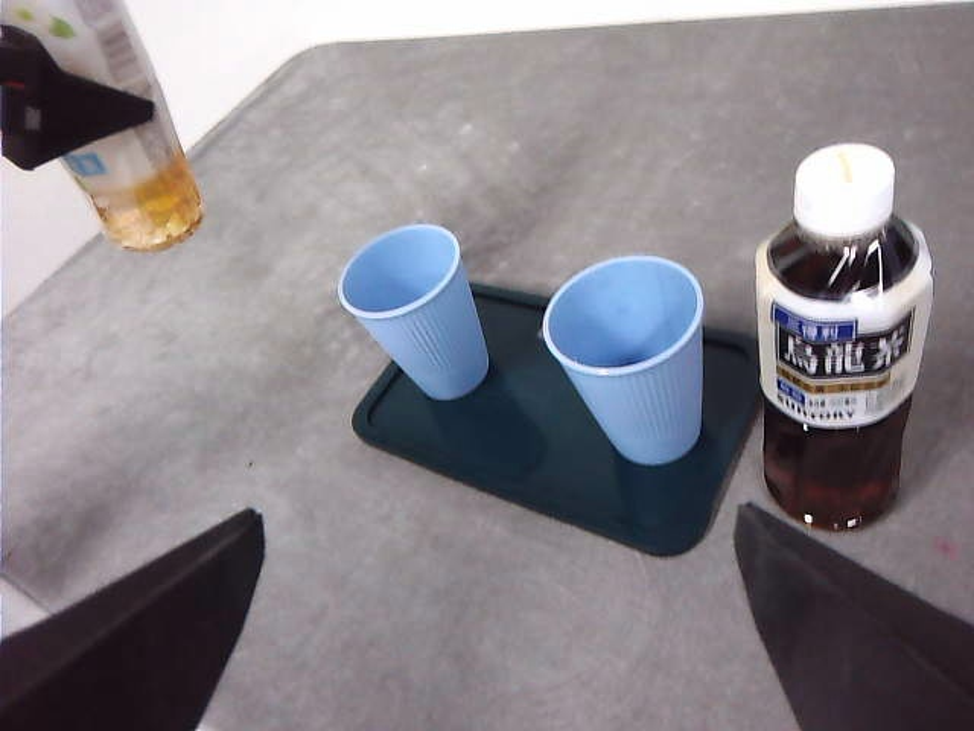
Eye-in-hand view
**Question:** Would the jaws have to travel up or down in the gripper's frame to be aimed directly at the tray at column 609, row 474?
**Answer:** Down.

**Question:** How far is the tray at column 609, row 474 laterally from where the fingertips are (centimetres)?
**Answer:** 6.7 centimetres to the right.

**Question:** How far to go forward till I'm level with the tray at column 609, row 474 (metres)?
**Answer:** 0.261 metres.

